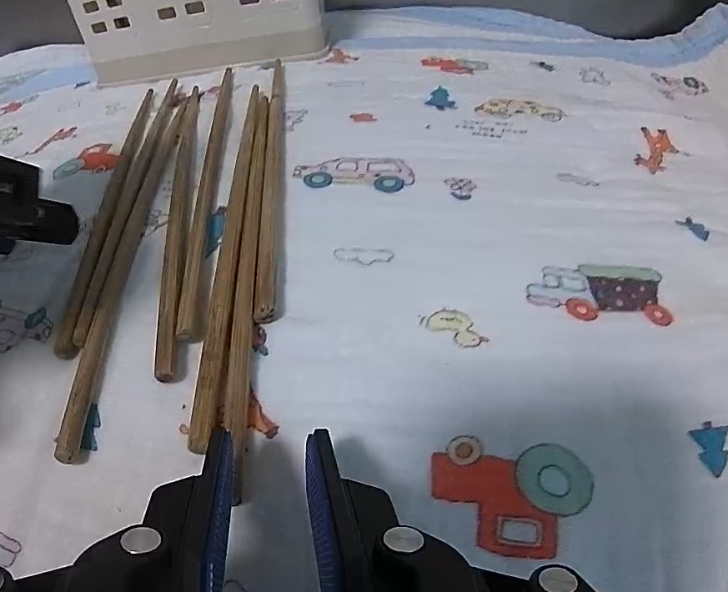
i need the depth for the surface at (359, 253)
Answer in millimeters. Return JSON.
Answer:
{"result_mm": 196}
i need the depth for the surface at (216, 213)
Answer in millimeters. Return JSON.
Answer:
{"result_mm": 216}
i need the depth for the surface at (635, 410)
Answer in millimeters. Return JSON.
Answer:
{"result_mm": 142}
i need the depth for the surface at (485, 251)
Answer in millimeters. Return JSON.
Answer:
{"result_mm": 194}
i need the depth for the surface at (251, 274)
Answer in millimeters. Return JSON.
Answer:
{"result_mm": 185}
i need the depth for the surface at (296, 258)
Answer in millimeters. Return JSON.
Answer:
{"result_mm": 195}
